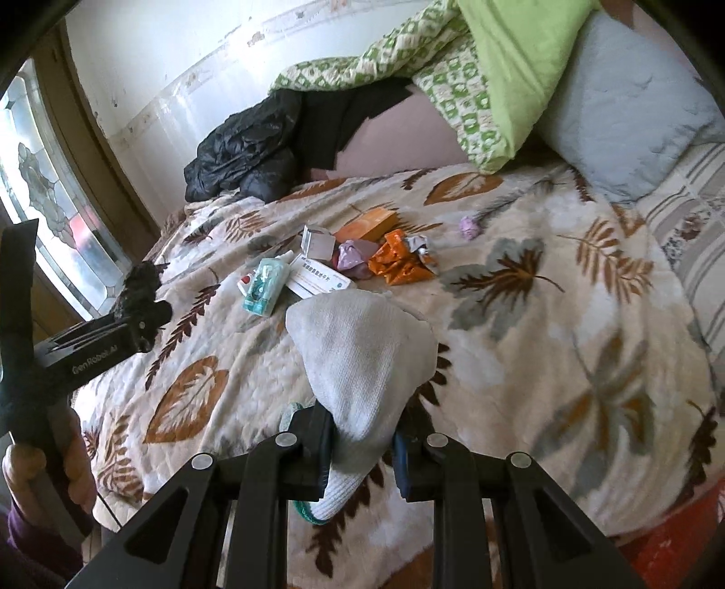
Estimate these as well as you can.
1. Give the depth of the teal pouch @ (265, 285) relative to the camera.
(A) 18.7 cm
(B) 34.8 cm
(B) 34.8 cm
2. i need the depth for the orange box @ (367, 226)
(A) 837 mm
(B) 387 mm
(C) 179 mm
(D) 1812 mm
(B) 387 mm
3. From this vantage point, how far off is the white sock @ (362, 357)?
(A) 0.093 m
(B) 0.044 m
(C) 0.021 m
(A) 0.093 m
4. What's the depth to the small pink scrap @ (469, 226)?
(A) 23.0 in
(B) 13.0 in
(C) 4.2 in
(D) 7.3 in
(B) 13.0 in
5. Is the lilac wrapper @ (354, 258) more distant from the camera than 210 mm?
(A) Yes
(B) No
(A) Yes
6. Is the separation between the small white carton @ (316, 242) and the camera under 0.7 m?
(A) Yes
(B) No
(A) Yes
